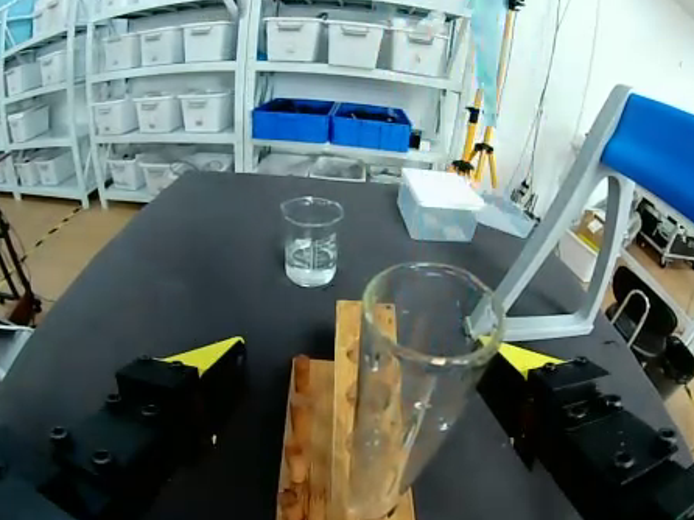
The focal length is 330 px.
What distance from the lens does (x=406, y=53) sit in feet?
4.45

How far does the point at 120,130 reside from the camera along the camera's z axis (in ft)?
5.24

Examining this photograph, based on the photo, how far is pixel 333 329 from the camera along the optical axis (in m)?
0.32

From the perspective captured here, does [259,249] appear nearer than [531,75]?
Yes

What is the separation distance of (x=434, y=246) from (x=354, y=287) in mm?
153

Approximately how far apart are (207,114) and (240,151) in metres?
0.30

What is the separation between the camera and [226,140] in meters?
1.68

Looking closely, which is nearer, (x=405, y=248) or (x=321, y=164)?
(x=405, y=248)

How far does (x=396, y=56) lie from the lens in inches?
54.23

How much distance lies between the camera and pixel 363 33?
1.27 metres

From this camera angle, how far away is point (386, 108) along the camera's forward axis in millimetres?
2003

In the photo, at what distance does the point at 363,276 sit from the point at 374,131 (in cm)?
136.0

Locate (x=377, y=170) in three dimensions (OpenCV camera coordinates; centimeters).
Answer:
(20.0, -59.4, 212.3)

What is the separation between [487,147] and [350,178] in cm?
87.7

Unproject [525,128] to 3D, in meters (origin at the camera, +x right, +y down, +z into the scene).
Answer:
(1.342, -0.971, 2.067)

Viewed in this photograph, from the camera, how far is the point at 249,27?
1.32 metres

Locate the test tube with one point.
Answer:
(406, 396)

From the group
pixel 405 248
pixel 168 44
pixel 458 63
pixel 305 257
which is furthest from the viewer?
pixel 458 63
